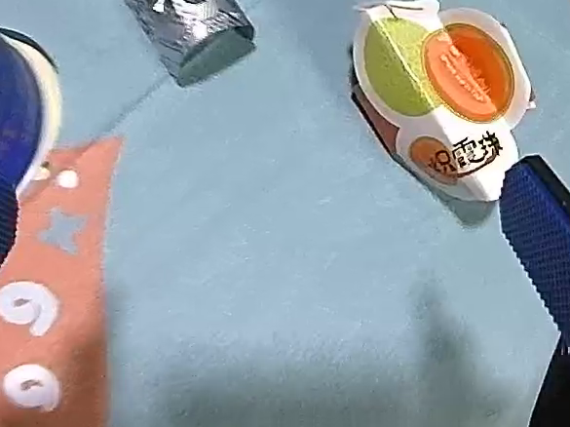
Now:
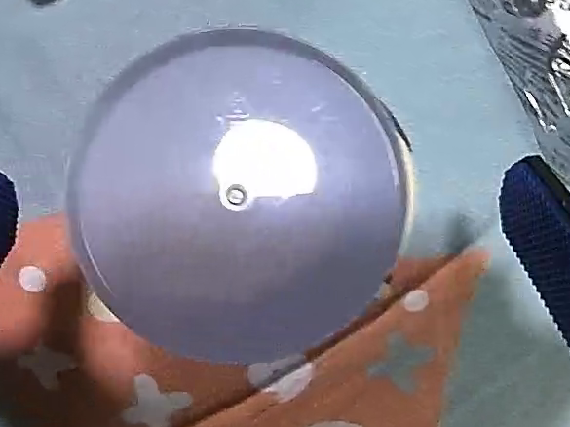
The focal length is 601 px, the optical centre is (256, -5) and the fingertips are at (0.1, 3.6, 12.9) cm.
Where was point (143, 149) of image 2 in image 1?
out of view
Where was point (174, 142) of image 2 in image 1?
out of view
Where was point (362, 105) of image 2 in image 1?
out of view
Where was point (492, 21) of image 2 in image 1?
out of view
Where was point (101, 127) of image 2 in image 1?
out of view
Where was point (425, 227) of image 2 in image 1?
[69, 123]
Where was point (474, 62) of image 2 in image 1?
[107, 7]
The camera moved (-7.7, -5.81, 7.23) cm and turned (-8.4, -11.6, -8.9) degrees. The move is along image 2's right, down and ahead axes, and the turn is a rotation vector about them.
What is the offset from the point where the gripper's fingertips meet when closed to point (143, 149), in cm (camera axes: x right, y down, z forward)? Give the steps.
In image 1: out of view, so can't triangulate
Depth by eye ≈ 12.4 cm
Right of the camera = (x - centre x) * depth / focal length = (143 - 256) * 12.4 / 601 = -2.3 cm
Down from the camera = (y - centre y) * depth / focal length = (149 - (-5)) * 12.4 / 601 = 3.2 cm
From the fingertips = (right, down, depth) - fingertips = (-2.3, 3.2, 12.4) - (0.1, 3.6, 12.9) = (-2.4, -0.4, -0.5) cm
Between the fingers? maybe
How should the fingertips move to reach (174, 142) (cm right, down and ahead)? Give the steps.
In image 1: out of view, so can't triangulate
Depth by eye ≈ 12.4 cm
Right of the camera = (x - centre x) * depth / focal length = (174 - 256) * 12.4 / 601 = -1.7 cm
Down from the camera = (y - centre y) * depth / focal length = (142 - (-5)) * 12.4 / 601 = 3.0 cm
From the fingertips = (right, down, depth) - fingertips = (-1.7, 3.0, 12.4) - (0.1, 3.6, 12.9) = (-1.8, -0.6, -0.5) cm
Between the fingers? yes
